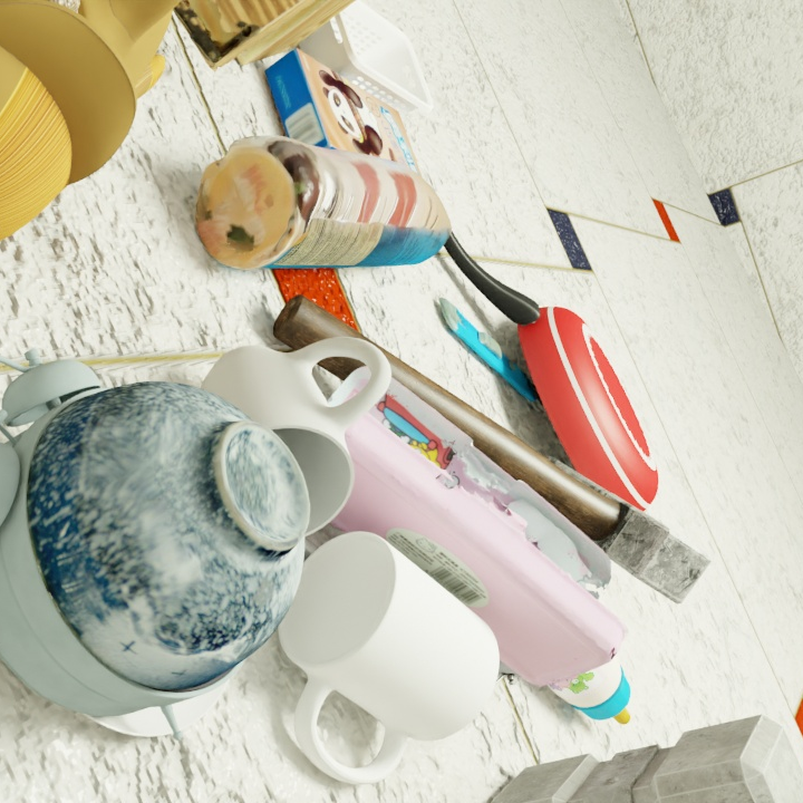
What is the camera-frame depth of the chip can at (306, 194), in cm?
67.3
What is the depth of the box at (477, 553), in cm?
58.1
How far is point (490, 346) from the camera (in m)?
0.875
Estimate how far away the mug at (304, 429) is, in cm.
50.1
